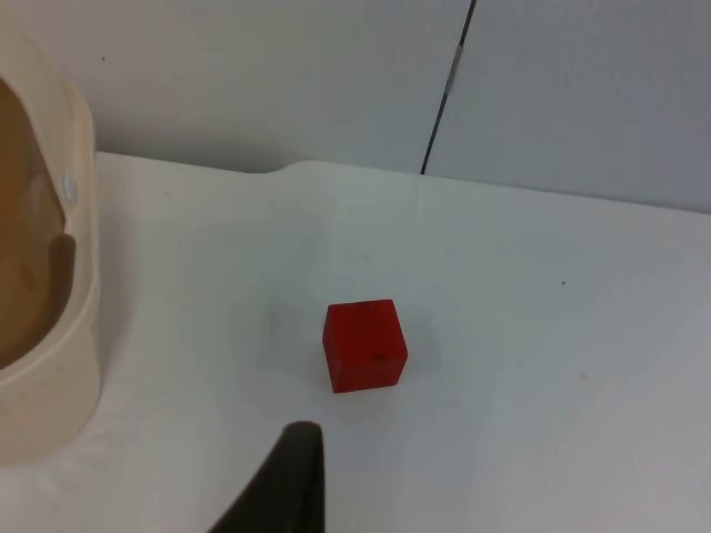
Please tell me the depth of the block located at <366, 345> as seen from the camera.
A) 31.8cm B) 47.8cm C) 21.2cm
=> B) 47.8cm
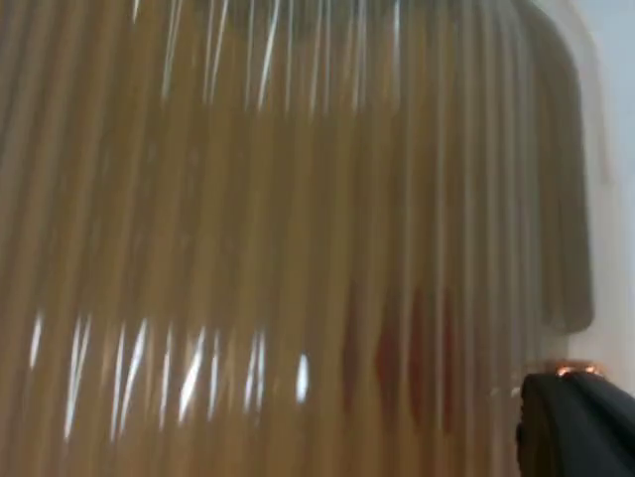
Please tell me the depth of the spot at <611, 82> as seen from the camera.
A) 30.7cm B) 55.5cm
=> A) 30.7cm
